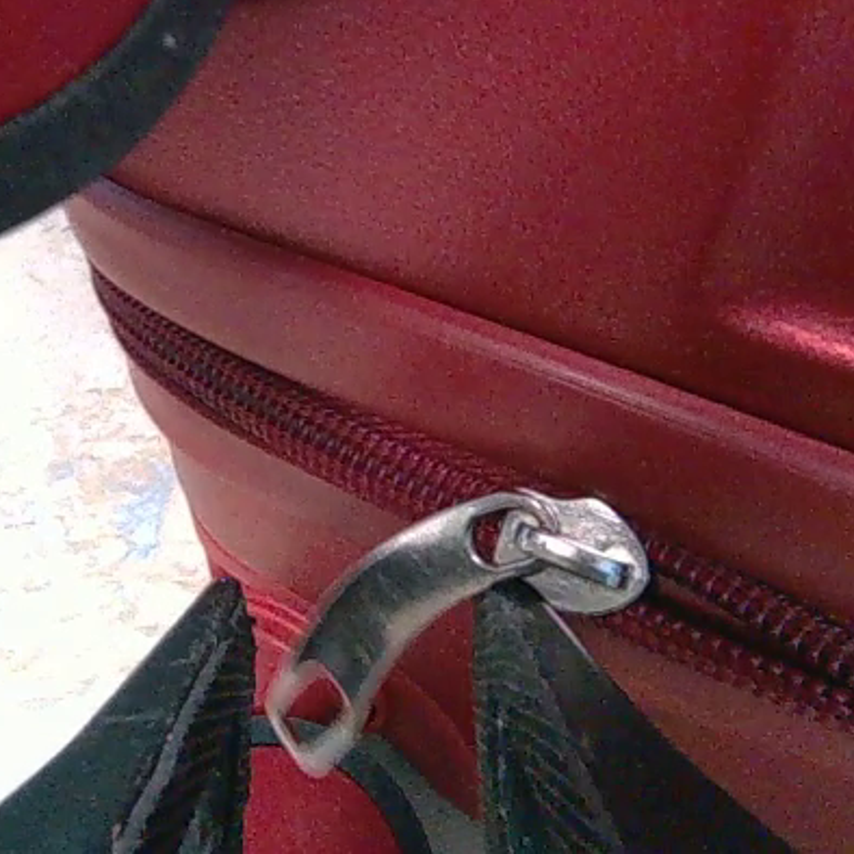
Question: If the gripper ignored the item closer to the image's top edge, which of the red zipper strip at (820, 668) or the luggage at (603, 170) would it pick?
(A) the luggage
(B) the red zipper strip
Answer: B

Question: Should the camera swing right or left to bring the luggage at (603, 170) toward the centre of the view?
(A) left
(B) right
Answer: B

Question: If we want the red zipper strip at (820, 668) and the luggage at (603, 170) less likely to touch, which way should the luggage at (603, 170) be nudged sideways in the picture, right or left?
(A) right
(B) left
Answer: B

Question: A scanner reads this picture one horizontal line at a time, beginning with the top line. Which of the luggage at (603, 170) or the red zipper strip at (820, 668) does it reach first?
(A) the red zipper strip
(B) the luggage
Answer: B

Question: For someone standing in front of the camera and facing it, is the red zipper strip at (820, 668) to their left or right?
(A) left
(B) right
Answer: A

